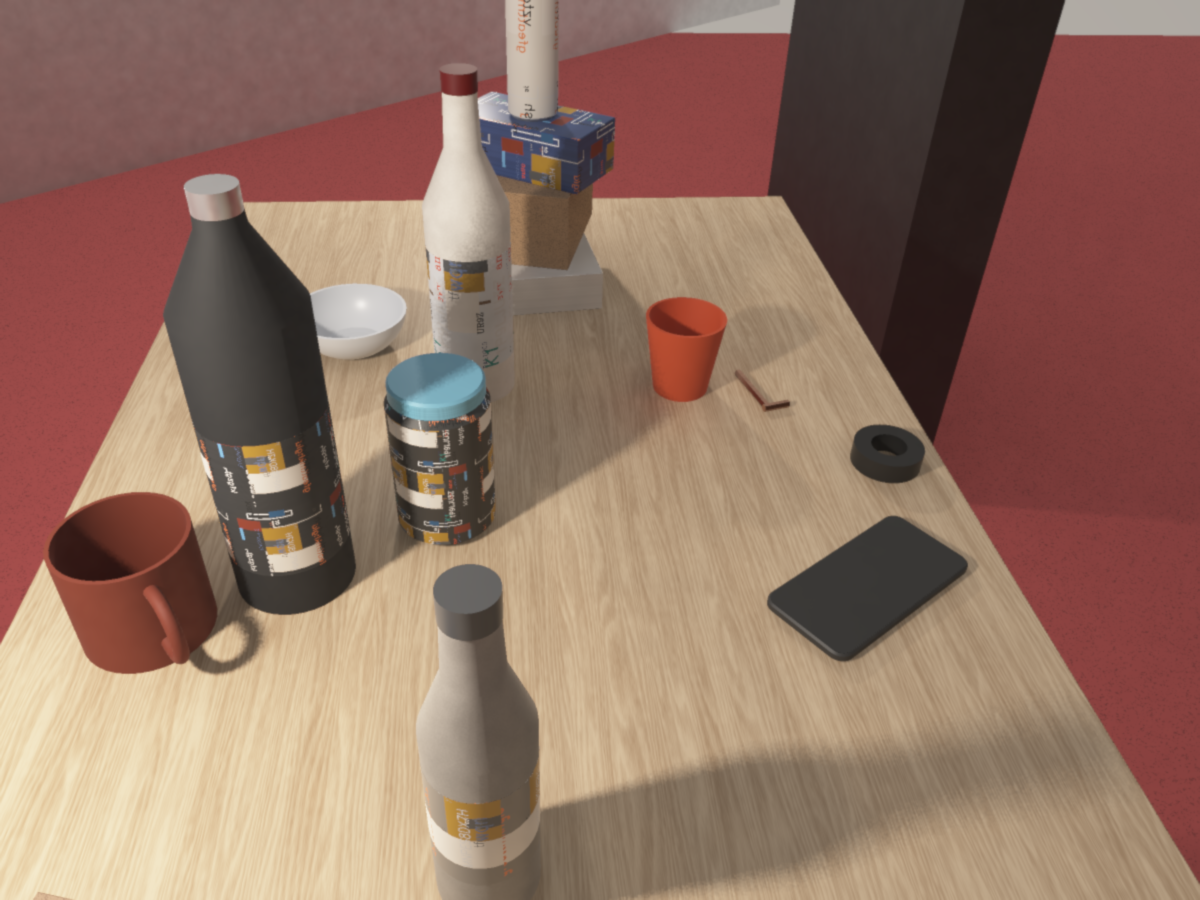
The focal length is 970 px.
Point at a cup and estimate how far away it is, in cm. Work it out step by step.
Position in the image: (680, 354)
Opposite edges: (686, 297), (686, 401)
Span in the image = 401 - 297 = 104 px
Real span ~ 10.3 cm
Depth = focal length * real span / span in the image = 970 * 10.3 / 104 = 96.1 cm
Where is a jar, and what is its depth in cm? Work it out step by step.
Position in the image: (441, 447)
Opposite edges: (434, 353), (443, 544)
Span in the image = sqrt((443 - 434)**2 + (544 - 353)**2) = 191 px
Real span ~ 15.0 cm
Depth = focal length * real span / span in the image = 970 * 15.0 / 191 = 76.2 cm
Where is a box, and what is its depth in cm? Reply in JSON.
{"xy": [547, 145], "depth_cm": 100.6}
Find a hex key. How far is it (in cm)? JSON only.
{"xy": [758, 396], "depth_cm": 94.8}
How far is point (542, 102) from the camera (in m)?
1.01
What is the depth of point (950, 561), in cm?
76.9
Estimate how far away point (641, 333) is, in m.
1.05
